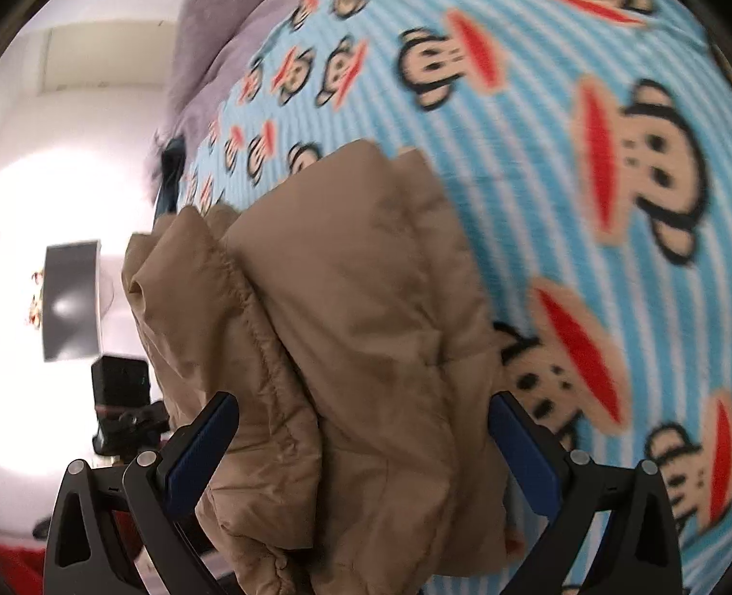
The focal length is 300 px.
Q: Which is closer to the camera if you compare pixel 263,82 and the jacket @ 330,347?
A: The jacket @ 330,347
Q: Estimate the camera's range to pixel 580,389.
A: 101 mm
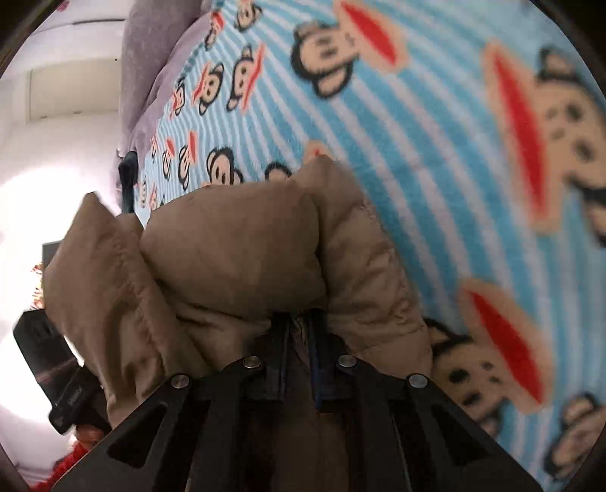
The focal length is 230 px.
Q: Which is closer to the camera if you compare pixel 348,136 and pixel 261,258?
A: Pixel 261,258
Q: Estimate the camera's range to pixel 292,162.
A: 145 mm
